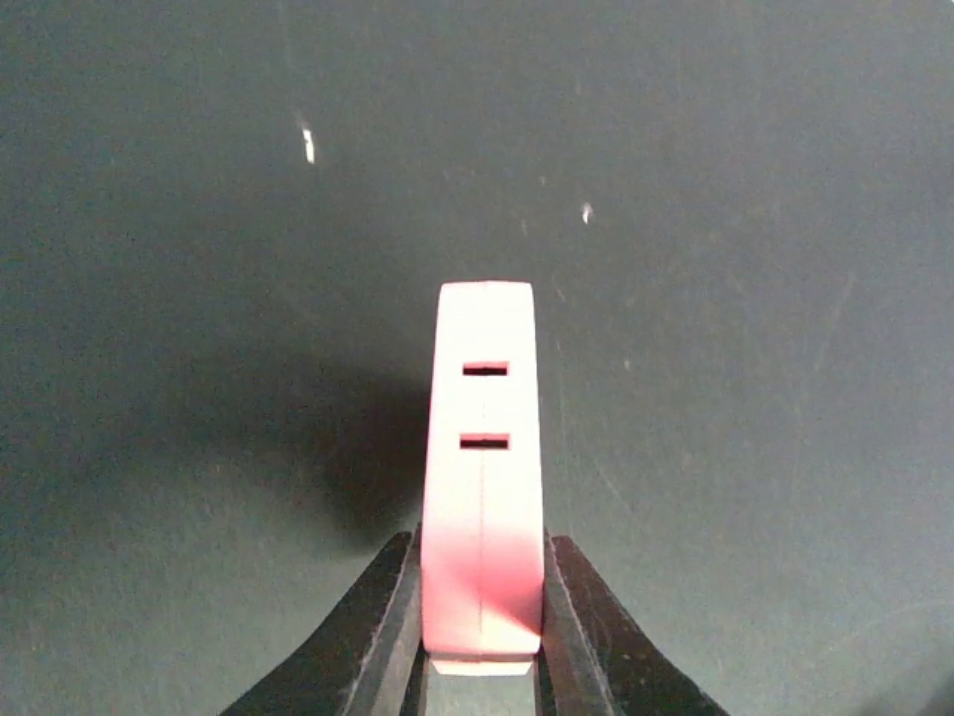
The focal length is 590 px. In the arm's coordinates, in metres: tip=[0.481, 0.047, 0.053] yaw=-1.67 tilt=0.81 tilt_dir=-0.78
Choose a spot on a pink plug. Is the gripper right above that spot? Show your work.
Pink plug: pixel (480, 449)
Going straight down, the gripper lands at: (371, 532)
Error right in the picture ≈ -0.008 m (as if seen from straight overhead; perspective puts the point's pixel right of the landing spot)
Error up in the picture ≈ 0.019 m
Picture right, in the arm's axes = (cos(yaw), sin(yaw)) = (cos(-1.67), sin(-1.67)) = (-0.099, -0.995)
Picture up, in the arm's axes = (-sin(yaw), cos(yaw)) = (0.995, -0.099)
Move = error right × picture right + error up × picture up = -0.008 × (-0.099, -0.995) + 0.019 × (0.995, -0.099) = (0.020, 0.006) m
Goal = tip + move = (0.481, 0.047) + (0.020, 0.006) = (0.501, 0.053) m
Length of the move = √(0.020² + 0.006²) = 0.021 m
Lined up (within 0.02 m)? 0.021 ≥ 0.02, so no
